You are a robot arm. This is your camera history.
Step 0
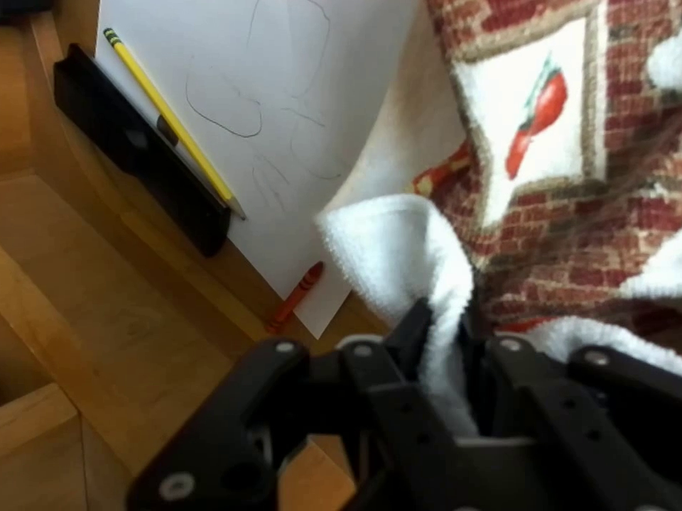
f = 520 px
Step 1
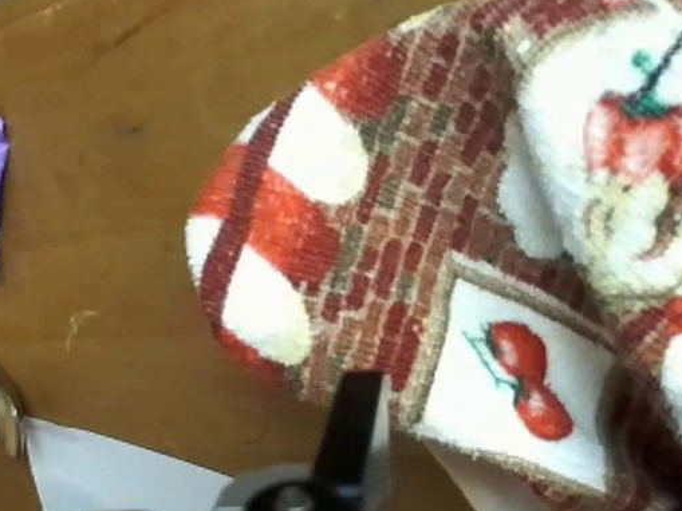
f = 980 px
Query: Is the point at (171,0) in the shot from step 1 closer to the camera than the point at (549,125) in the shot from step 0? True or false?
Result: false
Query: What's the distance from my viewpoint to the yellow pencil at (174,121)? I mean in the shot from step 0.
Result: 367 mm
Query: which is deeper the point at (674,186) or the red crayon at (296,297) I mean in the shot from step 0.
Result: the red crayon at (296,297)
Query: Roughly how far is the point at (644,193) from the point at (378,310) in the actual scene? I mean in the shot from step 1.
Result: 74 mm
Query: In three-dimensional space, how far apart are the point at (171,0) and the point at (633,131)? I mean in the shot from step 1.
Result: 196 mm
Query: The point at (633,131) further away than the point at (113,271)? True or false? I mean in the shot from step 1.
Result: false
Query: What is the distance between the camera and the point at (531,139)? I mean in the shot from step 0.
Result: 173 mm
